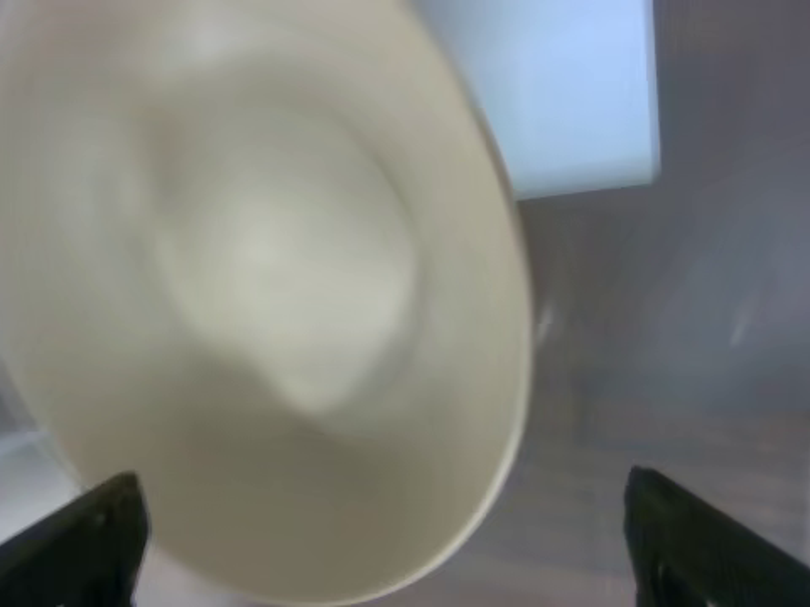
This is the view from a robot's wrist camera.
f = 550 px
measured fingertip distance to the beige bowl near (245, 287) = 0.121 m
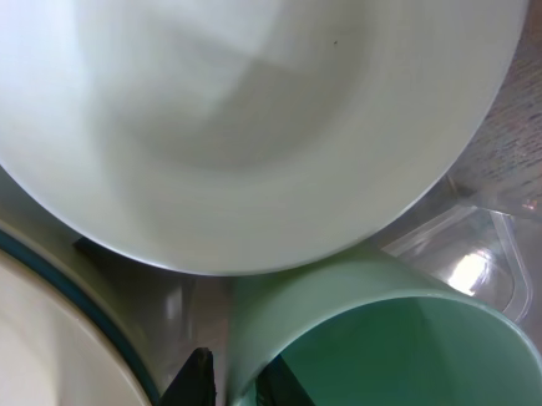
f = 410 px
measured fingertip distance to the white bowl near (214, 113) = 0.078 m
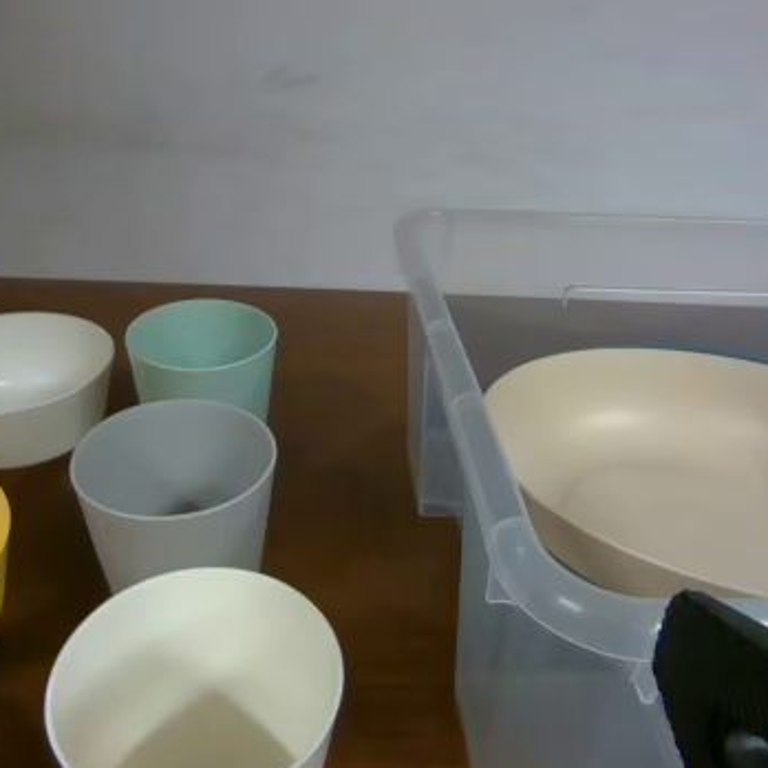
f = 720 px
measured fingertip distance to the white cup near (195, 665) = 0.153 m
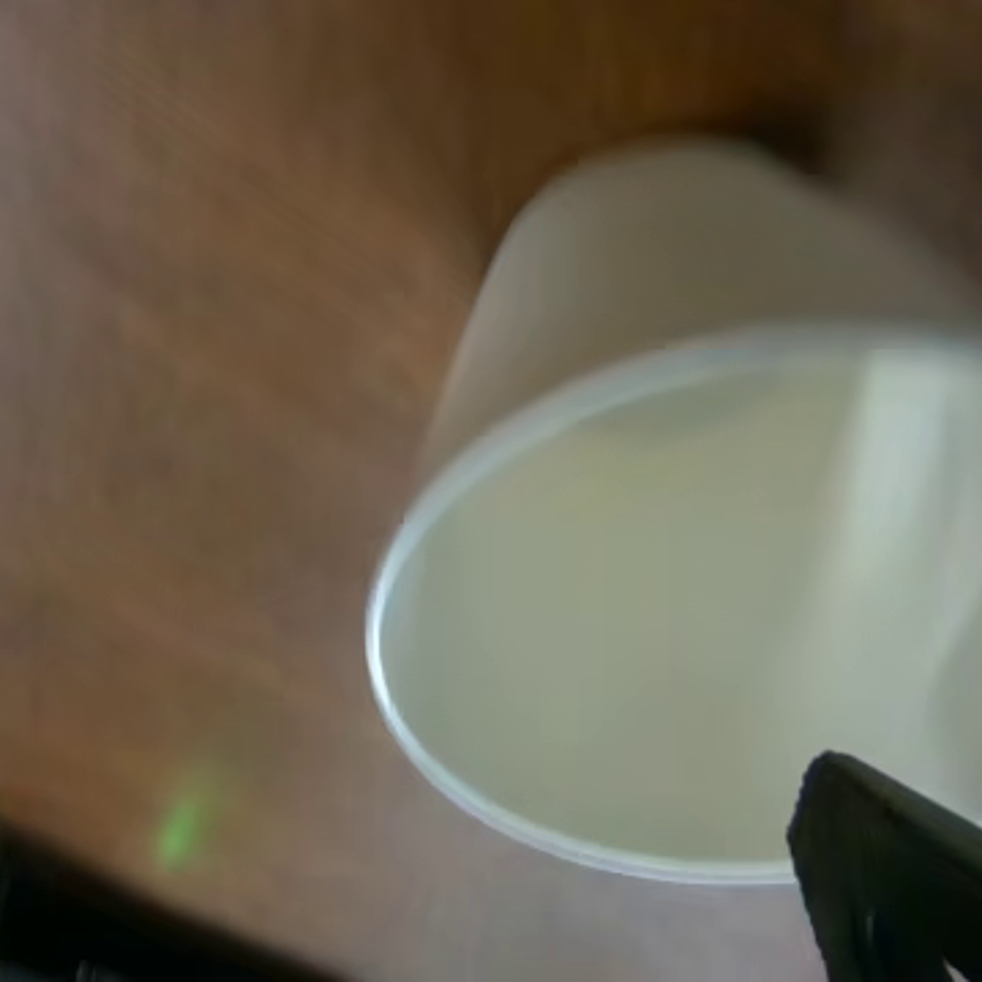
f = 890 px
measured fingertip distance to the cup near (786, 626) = 0.064 m
